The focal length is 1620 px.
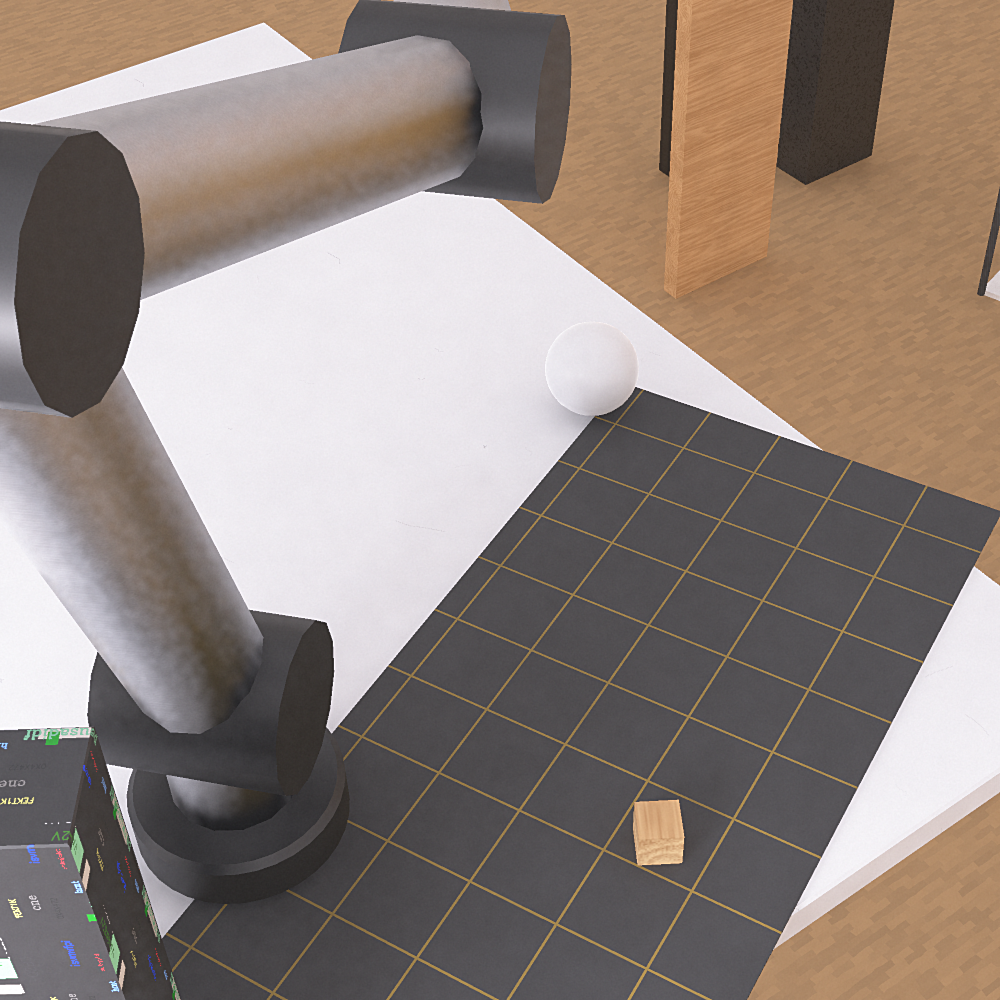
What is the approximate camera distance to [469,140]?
0.764 m

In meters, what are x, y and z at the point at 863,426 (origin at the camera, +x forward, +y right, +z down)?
(2.531, 0.568, -0.115)

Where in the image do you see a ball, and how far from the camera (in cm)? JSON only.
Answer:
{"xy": [592, 368], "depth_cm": 111.9}

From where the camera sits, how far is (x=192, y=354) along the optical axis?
123.6 centimetres

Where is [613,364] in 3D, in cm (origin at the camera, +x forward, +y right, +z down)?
(112.2, 7.9, -9.4)

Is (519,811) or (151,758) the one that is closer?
(151,758)

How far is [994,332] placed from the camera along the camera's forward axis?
8.838 feet

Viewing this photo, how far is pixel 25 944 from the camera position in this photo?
0.589 meters

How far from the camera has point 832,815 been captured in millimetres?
909

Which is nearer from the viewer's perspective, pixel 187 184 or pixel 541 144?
pixel 187 184

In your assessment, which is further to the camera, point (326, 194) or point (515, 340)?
point (515, 340)

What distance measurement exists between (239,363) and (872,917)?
43.16 inches

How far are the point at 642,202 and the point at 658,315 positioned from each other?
13.70 inches

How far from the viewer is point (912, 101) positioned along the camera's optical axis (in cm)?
324.4

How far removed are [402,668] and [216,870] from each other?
0.627 ft

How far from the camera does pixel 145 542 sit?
653 mm

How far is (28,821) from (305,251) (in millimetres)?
837

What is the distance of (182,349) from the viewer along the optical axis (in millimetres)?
1241
